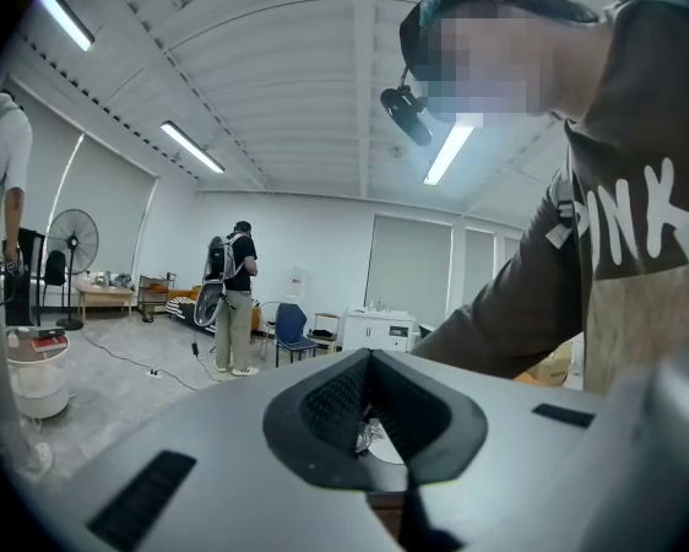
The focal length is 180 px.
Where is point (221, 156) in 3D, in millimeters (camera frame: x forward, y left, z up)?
(2602, 2221, 2027)

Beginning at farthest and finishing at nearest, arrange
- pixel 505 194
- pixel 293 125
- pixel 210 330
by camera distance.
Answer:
1. pixel 210 330
2. pixel 505 194
3. pixel 293 125

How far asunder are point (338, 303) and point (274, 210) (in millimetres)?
2312

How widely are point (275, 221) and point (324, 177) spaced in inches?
52.81

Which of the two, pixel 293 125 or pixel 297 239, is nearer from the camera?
pixel 293 125

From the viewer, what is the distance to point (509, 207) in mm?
2620

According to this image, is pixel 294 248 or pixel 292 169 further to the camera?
pixel 294 248

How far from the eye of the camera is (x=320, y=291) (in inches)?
135.88

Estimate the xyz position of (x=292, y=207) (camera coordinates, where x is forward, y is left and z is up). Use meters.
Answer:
(3.589, 1.081, 1.369)

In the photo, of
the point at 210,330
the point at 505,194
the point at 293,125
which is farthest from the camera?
the point at 210,330

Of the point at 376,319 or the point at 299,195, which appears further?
the point at 299,195

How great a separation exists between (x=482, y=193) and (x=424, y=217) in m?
1.21

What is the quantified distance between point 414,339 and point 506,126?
10.894 feet

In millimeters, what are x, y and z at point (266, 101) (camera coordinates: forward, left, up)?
(1494, 927, 1896)

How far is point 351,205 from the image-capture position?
11.475 ft

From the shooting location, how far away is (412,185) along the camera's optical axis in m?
2.83

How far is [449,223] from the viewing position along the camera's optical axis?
3304 millimetres

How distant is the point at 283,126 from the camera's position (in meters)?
1.91

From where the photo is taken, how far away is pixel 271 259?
3.56 metres

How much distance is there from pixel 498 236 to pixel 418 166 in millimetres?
2499

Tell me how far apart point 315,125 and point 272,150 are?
0.95 metres

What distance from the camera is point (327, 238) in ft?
11.49

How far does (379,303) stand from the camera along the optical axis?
10.555 feet
